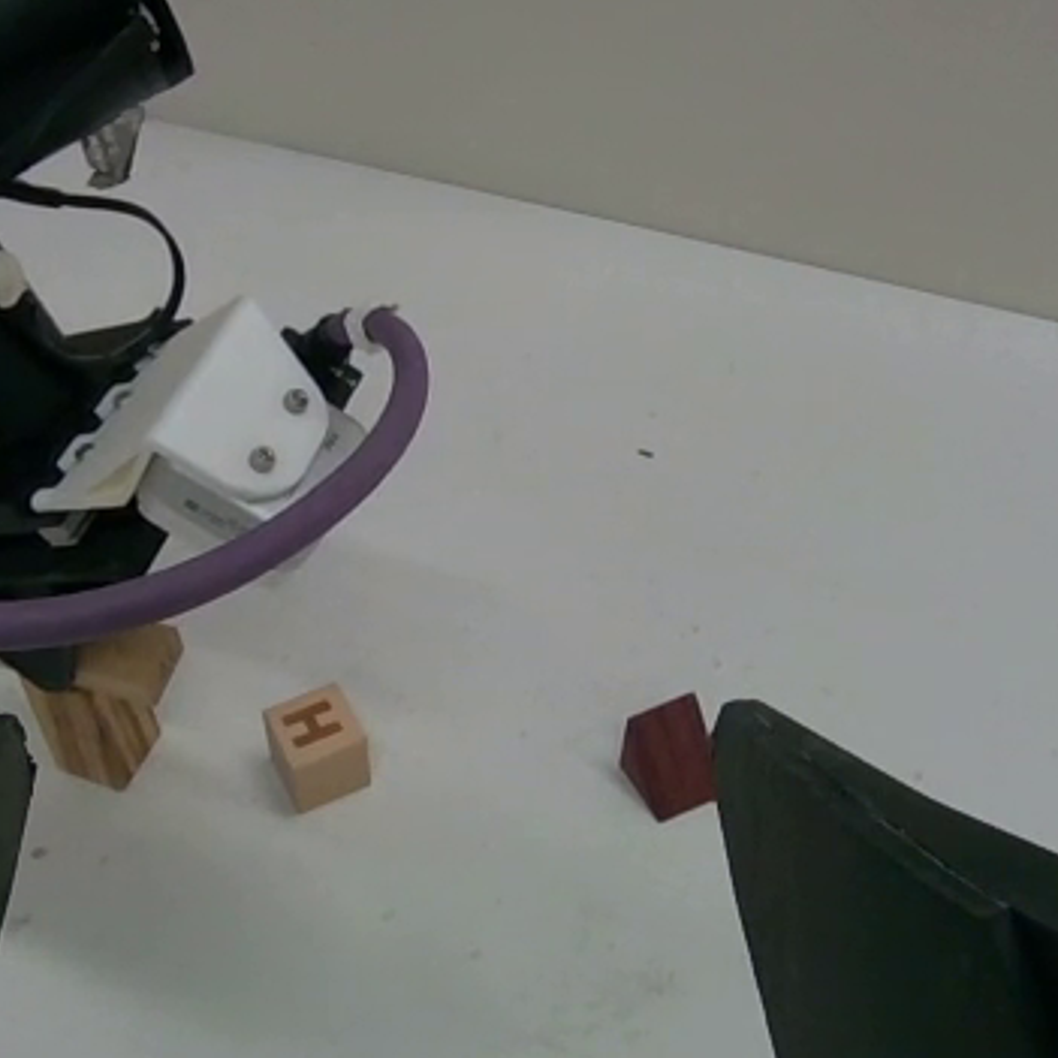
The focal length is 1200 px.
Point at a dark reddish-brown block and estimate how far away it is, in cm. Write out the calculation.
Position in the image: (667, 749)
Opposite edges: (651, 712), (689, 810)
Apparent size = √((689 - 651)² + (810 - 712)²) = 105 px
True size ≈ 3.9 cm
Depth = focal length × true size / apparent size = 1200 × 3.9 / 105 = 44.6 cm
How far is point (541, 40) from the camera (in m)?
0.645
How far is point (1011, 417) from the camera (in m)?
0.576
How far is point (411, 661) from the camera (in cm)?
48.4
